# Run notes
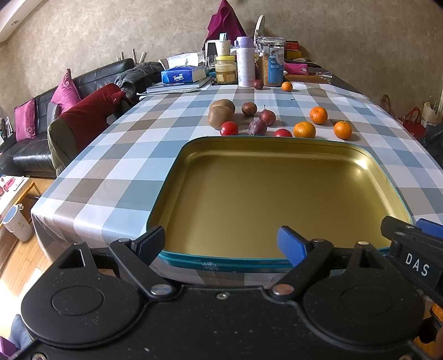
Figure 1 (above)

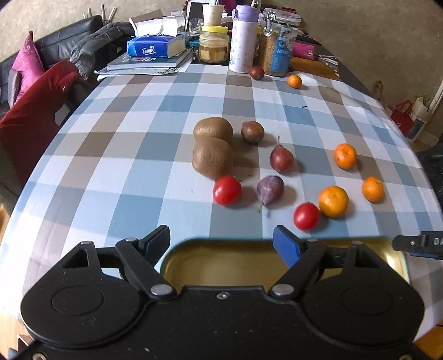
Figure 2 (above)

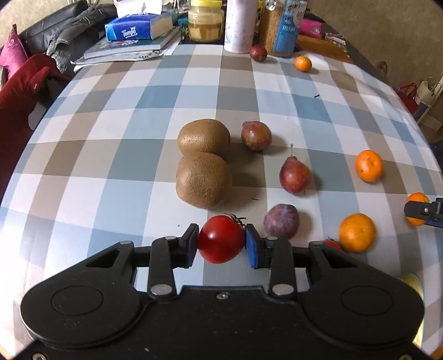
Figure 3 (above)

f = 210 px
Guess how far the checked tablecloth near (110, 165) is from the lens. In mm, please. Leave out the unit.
236

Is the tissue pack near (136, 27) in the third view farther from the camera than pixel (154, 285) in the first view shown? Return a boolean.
True

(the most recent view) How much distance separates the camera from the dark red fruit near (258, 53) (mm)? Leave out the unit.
365

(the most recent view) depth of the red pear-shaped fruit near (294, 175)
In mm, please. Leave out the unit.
209

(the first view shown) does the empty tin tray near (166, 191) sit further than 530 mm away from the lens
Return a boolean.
False

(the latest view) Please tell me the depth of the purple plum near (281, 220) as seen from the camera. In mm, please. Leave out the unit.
180

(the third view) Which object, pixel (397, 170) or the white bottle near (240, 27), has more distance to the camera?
white bottle near (240, 27)

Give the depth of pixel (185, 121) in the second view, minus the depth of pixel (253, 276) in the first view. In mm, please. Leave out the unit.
178

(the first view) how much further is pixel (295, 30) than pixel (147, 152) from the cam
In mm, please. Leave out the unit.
964

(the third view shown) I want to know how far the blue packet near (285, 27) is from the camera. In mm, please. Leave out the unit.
339

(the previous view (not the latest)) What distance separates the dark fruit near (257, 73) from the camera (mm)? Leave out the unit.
467

